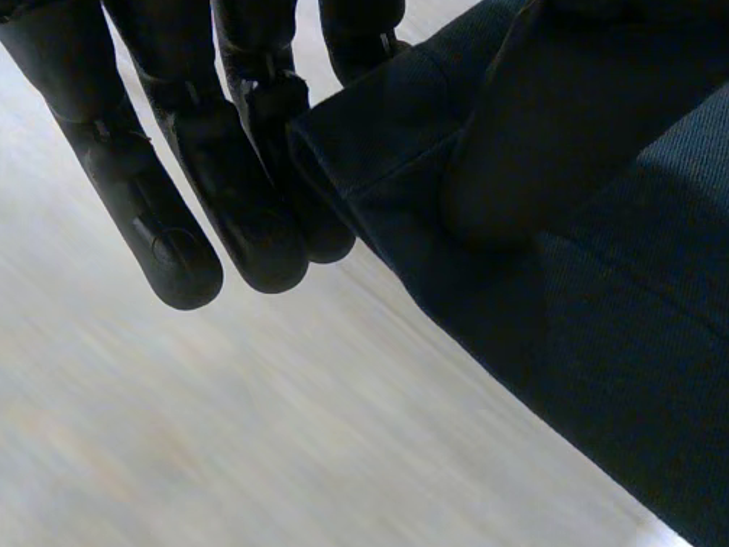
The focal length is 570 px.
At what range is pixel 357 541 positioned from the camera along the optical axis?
20.15 inches

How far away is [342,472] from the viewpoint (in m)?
0.525

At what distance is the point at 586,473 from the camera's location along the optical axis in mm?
545

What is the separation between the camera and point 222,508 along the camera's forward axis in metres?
0.507

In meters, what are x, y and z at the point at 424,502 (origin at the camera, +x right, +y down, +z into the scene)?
(0.056, 0.215, 0.526)

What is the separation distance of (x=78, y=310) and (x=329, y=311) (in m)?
0.244

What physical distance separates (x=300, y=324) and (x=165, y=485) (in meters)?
0.195

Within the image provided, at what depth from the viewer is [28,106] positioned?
22.90 inches

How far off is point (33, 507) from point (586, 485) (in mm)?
517

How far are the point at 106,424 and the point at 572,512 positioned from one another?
44.8 centimetres

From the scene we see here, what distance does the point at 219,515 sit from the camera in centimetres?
50.6

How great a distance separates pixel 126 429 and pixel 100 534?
9.6 cm

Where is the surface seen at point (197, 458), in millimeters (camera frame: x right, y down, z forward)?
(-156, 172, 516)

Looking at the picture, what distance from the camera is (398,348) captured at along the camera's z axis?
1.830 ft

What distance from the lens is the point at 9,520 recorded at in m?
0.487

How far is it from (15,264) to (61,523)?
25.2cm

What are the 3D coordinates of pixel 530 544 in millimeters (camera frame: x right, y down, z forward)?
(155, 254, 526)

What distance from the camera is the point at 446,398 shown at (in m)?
0.551
